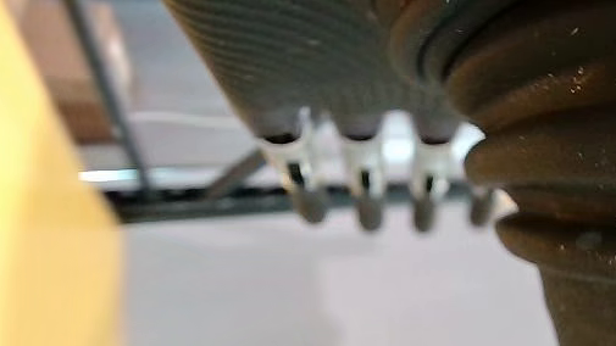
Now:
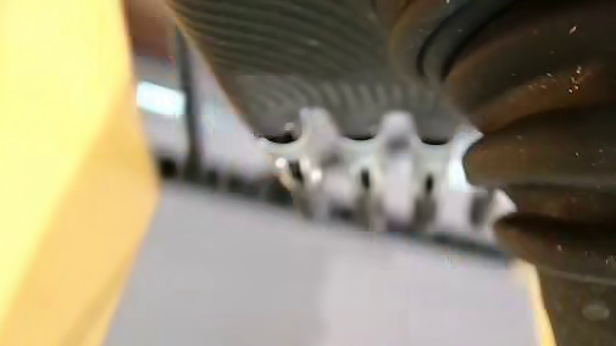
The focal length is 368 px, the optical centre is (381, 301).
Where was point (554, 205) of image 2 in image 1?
on the gripper
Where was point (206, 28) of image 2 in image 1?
on the gripper
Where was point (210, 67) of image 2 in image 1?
on the gripper
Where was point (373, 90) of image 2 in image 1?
on the gripper
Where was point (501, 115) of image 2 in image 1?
on the gripper
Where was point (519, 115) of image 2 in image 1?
on the gripper
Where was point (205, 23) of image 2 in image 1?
on the gripper
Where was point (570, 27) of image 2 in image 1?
on the gripper
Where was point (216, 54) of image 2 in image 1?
on the gripper
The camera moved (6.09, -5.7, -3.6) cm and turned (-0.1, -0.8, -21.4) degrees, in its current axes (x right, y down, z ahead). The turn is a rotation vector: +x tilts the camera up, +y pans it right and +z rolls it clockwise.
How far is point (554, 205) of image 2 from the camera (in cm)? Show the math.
In image 1: it moves with the camera, so can't triangulate
Depth ≈ 5.9 cm
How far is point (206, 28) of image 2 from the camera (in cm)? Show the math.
In image 1: it moves with the camera, so can't triangulate
Depth ≈ 7.3 cm
